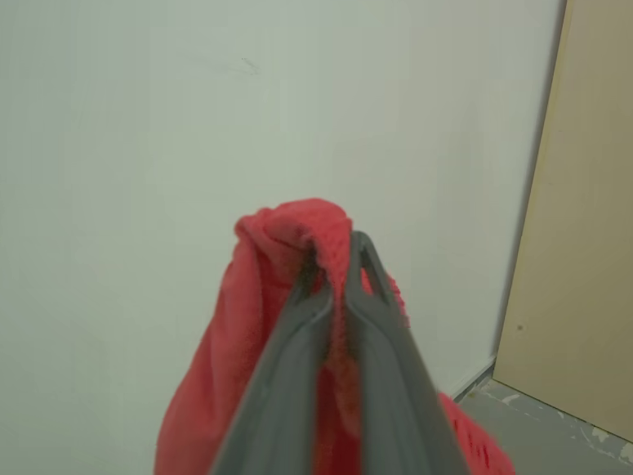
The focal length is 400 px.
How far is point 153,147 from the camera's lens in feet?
1.348

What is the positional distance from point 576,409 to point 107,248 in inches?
45.46

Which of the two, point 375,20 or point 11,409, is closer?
point 11,409

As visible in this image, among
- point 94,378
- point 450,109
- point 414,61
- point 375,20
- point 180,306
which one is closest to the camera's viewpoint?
point 94,378

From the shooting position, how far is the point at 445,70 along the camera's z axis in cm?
67.5

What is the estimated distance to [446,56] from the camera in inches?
26.23

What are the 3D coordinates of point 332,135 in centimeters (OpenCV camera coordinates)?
(2.3, -14.0, 54.3)

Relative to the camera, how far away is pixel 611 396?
3.091 ft

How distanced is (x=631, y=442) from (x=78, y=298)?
4.011ft

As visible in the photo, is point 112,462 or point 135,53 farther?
point 112,462

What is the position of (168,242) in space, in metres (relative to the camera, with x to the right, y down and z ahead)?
(-0.167, 0.006, 0.458)

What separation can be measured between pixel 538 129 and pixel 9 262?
3.599 ft

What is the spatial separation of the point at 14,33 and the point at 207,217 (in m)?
0.243

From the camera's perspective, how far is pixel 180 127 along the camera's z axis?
42.0 cm

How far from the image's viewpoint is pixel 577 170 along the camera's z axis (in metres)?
0.929

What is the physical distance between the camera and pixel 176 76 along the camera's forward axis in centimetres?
40.4

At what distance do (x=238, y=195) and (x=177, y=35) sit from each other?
180mm

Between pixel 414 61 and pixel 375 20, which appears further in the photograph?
pixel 414 61

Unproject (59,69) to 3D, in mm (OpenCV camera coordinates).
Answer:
(-222, -145, 343)

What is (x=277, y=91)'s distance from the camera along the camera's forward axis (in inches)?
18.73

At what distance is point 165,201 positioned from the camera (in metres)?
0.441

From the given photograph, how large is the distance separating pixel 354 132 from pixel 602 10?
0.750 meters

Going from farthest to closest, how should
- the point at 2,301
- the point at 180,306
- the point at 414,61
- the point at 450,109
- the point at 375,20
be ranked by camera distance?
1. the point at 450,109
2. the point at 414,61
3. the point at 375,20
4. the point at 180,306
5. the point at 2,301
